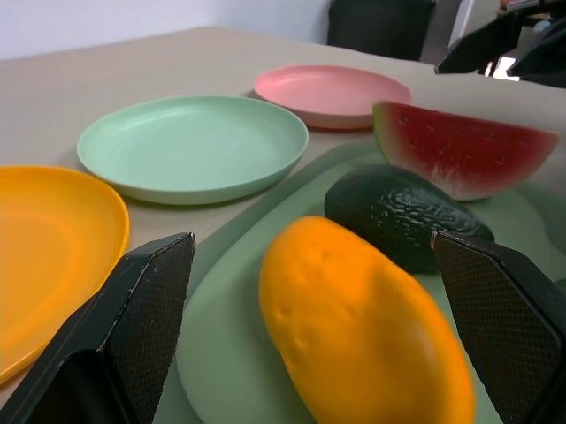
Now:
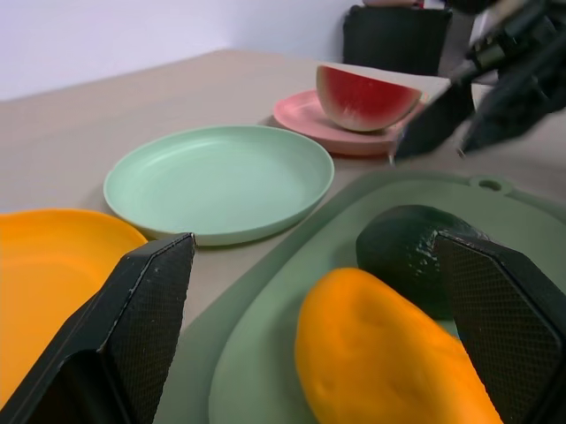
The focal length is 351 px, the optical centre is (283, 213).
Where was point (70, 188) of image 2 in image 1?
[42, 150]
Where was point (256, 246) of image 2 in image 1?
[229, 206]
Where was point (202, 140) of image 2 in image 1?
[180, 108]
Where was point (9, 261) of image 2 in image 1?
out of view
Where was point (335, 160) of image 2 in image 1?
[312, 132]
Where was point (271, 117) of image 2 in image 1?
[252, 89]
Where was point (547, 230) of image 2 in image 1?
[507, 199]
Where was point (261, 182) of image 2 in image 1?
[237, 149]
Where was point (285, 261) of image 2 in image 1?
[257, 220]
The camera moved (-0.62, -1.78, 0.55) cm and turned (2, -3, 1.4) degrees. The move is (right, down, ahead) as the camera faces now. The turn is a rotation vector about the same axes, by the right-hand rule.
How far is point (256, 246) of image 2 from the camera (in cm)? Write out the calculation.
Same point in image 1: (229, 206)
Lens distortion: small
Without the rotation = (229, 206) rotated by (-2, 3, -1.4) degrees = (248, 219)
Parallax in y = 219 - 246 = -27 px
Pixels from centre = 219 - 213 = 6 px
Depth = (focal length · move down - pixels from centre · move ahead) / parallax = (351 · (-1.78) - 6 · 0.55) / (-27) = (-624.78 - 3.3) / (-27) = -628.08 / (-27) = 23.3 cm
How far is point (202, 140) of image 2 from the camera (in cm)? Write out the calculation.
Same point in image 1: (180, 108)
Lens distortion: small
Without the rotation = (180, 108) rotated by (-2, 3, -1.4) degrees = (198, 125)
Parallax in y = 125 - 140 = -15 px
Pixels from centre = 125 - 213 = -88 px
Depth = (focal length · move down - pixels from centre · move ahead) / parallax = (351 · (-1.78) - (-88) · 0.55) / (-15) = (-624.78 - (-48.4)) / (-15) = -576.38 / (-15) = 38.4 cm
